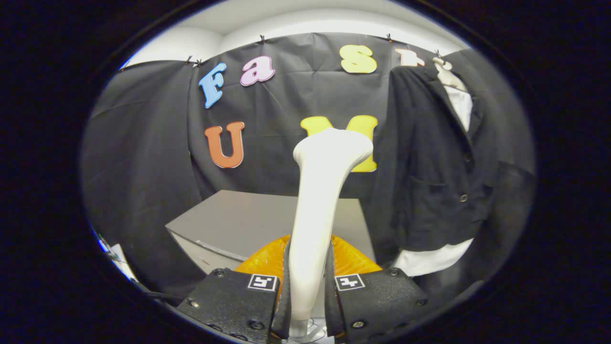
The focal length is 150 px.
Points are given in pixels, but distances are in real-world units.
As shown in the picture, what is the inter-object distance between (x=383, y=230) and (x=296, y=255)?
1.434 feet

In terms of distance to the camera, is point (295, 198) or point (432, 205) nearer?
point (432, 205)

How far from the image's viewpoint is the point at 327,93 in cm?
65.5

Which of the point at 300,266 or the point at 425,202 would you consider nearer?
the point at 300,266

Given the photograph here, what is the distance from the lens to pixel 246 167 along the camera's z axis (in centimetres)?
89.4

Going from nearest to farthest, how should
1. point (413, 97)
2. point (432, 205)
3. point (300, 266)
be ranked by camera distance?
point (300, 266)
point (413, 97)
point (432, 205)

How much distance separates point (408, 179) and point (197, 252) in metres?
0.567

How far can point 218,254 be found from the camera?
0.236m

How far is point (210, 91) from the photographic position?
0.696 m

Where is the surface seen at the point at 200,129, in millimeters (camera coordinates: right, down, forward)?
(-746, -353, 805)

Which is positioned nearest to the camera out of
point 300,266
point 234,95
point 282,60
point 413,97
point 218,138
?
point 300,266

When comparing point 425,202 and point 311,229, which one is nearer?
point 311,229

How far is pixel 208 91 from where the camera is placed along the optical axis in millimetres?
696

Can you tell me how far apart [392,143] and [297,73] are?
643 millimetres

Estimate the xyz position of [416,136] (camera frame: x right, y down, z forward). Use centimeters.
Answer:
(27.4, -11.0, 31.1)

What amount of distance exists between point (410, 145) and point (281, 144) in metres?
0.632

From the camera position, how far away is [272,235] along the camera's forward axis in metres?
0.312

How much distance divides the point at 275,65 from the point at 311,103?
35.9 centimetres

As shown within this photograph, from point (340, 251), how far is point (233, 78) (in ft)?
3.459

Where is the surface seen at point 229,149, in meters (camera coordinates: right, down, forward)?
(-0.500, -0.181, 0.860)

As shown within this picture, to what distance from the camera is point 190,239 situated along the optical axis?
0.835ft

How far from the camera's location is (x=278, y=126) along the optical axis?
76.3cm

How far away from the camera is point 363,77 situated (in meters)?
0.586
